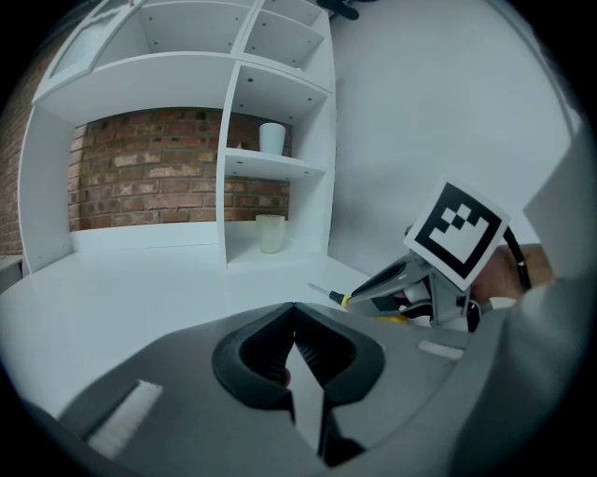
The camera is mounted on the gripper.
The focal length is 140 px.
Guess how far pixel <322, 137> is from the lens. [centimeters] about 36.8 centimeters
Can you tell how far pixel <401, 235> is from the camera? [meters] about 0.502 meters
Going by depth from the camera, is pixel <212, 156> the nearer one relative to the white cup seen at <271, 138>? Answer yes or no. no
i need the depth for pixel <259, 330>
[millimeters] about 67 millimeters
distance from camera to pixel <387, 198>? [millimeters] about 541 millimeters
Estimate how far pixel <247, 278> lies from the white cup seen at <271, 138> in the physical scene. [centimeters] about 37.4 centimeters
